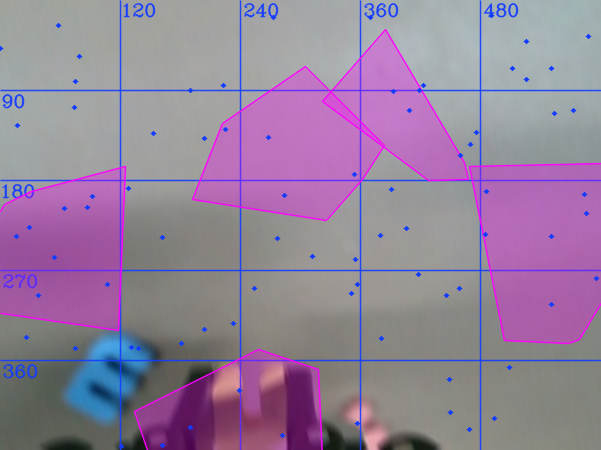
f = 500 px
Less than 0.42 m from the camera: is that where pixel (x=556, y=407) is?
Yes.
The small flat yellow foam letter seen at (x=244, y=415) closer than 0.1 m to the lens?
No.
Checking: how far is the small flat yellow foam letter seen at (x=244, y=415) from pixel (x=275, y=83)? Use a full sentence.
Pixel (x=275, y=83) lies at a distance from the small flat yellow foam letter seen at (x=244, y=415) of about 0.128 m.
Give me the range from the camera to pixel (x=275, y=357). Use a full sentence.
From where the picture was taken, pixel (x=275, y=357) is about 0.222 m away.
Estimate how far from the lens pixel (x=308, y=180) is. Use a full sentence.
From the lens, pixel (x=308, y=180) is about 0.212 m away.
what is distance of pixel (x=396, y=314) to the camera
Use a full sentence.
The camera's distance to pixel (x=396, y=314) comes out to 0.222 m.
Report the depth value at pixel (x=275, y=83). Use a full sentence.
Looking through the camera, pixel (x=275, y=83) is about 0.206 m away.
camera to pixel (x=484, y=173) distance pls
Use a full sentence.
The z-distance from the camera to pixel (x=484, y=173) is 0.216 m.
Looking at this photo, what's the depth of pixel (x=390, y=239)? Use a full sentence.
Pixel (x=390, y=239) appears at a camera distance of 0.217 m.
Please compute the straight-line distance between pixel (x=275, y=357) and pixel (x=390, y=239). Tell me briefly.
Straight-line distance, pixel (x=275, y=357) to pixel (x=390, y=239): 0.072 m.
